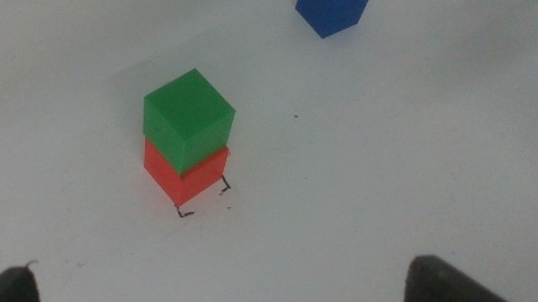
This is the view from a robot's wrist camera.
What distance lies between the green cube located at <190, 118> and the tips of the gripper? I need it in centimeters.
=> 31.9 cm.
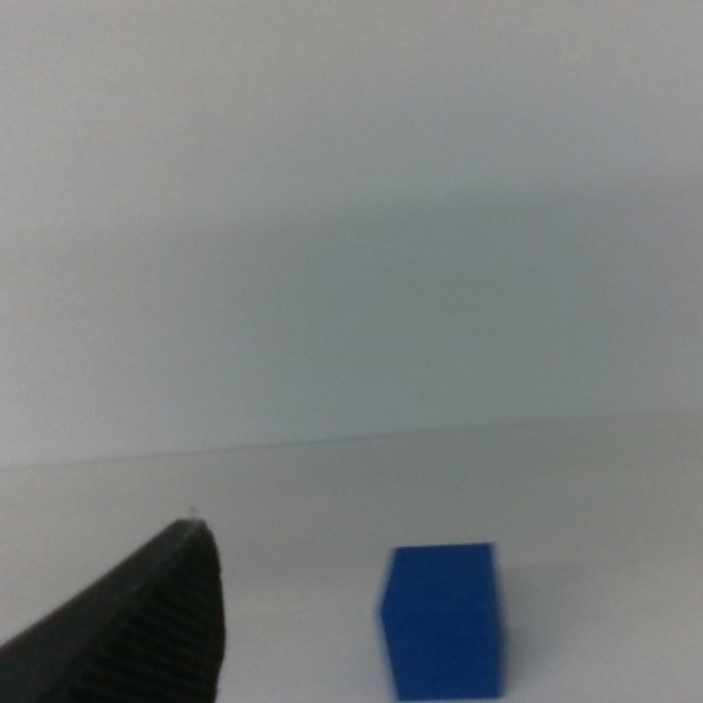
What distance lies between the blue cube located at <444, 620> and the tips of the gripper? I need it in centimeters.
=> 27.7 cm.
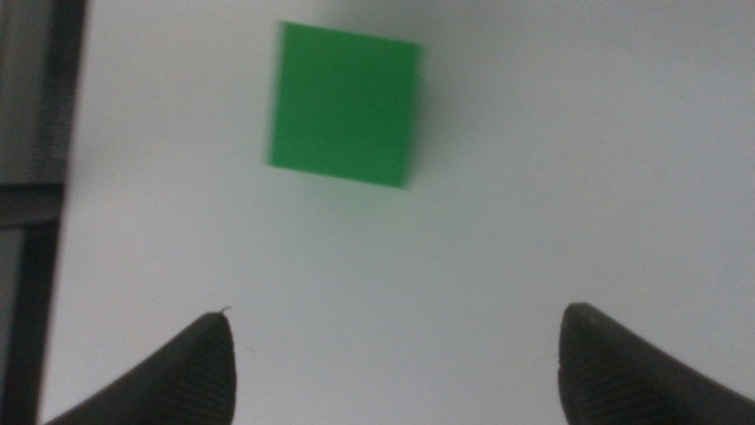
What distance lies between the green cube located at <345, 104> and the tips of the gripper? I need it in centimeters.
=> 9.6 cm.
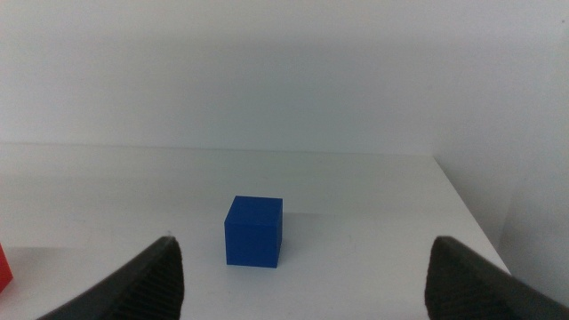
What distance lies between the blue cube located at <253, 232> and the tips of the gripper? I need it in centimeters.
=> 26.1 cm.
